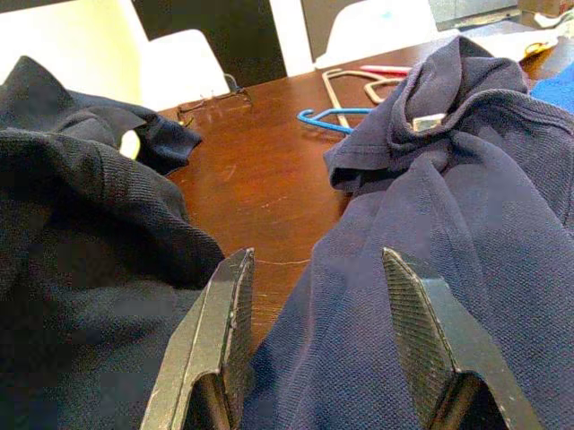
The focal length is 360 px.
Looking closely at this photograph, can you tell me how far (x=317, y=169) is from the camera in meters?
0.385

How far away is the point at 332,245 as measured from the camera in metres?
0.225

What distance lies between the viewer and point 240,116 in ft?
1.986

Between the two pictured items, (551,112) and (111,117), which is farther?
(111,117)

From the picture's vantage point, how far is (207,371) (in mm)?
68

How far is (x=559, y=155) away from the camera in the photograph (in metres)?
0.199

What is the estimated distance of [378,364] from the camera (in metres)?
0.148

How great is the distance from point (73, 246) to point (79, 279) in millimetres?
13

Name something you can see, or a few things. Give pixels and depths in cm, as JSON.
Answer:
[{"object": "navy polo", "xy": [465, 206], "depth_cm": 20.4}]

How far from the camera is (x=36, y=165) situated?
128mm

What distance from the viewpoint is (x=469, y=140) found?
9.43 inches

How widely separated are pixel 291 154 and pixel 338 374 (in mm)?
316

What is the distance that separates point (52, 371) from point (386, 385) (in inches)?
4.57

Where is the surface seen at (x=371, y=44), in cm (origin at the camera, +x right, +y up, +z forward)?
(22.0, 43.0, 93.3)

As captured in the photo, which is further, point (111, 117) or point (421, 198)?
point (111, 117)

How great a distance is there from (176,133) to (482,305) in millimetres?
457

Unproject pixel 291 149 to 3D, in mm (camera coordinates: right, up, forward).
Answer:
(8, 78, 447)

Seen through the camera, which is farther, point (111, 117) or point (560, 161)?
point (111, 117)
